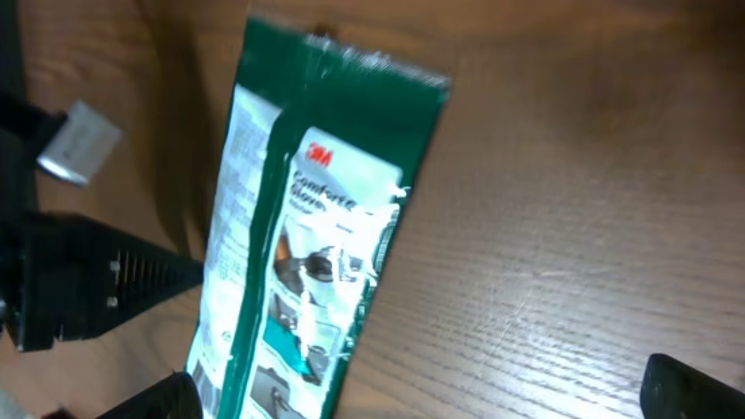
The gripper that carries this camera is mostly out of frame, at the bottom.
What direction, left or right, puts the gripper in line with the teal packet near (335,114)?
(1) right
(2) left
2
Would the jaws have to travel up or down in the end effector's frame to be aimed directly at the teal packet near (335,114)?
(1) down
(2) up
2
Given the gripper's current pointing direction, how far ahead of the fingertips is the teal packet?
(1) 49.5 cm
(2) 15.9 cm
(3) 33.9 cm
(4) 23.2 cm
2
